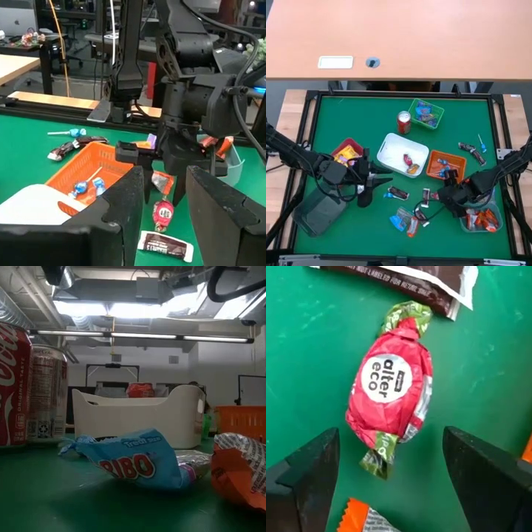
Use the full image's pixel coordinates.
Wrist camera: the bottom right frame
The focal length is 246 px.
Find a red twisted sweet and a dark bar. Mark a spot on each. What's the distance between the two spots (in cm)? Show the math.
Red twisted sweet: at (390, 390), depth ~ 9.8 cm
Dark bar: at (405, 277), depth ~ 10.5 cm
Difference in the image plane ~ 4.9 cm
Depth difference = 10.5 - 9.8 = 0.7 cm
Total distance = sqrt(difference in the image plane**2 + depth difference**2) = sqrt(4.9**2 + 0.7**2) = 4.9 cm
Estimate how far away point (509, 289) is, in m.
0.120
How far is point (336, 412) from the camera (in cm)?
11.3
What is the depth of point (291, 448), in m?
0.112
